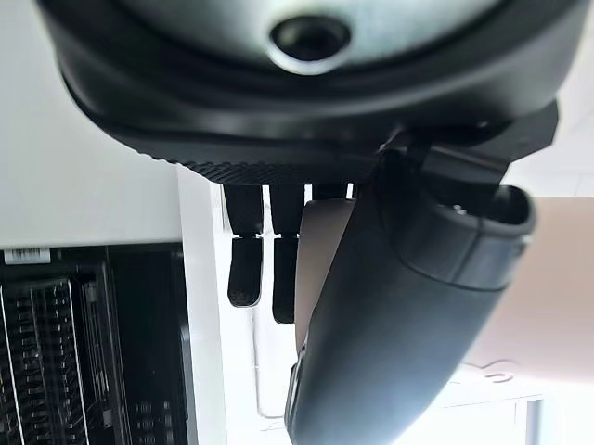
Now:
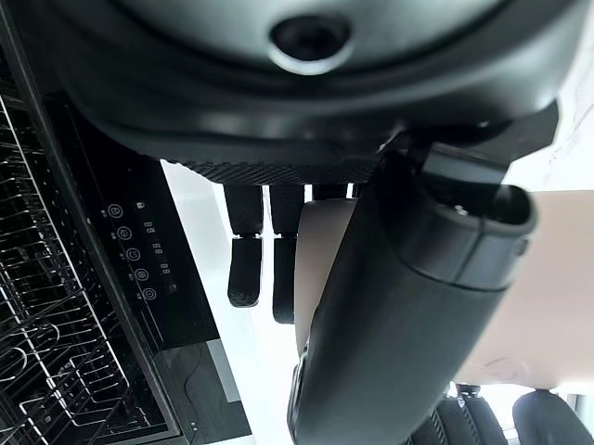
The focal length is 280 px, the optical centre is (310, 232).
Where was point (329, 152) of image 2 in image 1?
on the gripper
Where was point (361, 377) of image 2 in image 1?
moved
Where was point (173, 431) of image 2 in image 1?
out of view
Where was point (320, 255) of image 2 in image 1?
moved
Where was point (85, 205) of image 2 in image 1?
[123, 384]
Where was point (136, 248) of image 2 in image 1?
[151, 420]
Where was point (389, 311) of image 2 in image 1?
on the gripper
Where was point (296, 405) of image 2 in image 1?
on the gripper
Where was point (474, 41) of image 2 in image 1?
on the gripper
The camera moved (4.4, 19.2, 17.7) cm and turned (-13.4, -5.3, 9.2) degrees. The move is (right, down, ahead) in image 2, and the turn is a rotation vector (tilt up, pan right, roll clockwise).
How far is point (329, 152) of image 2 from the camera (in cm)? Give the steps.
Same point in image 1: it moves with the camera, so can't triangulate
Estimated depth ≈ 6.2 cm
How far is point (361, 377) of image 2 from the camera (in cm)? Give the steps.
Same point in image 1: it moved, so can't triangulate
Estimated depth ≈ 7.3 cm
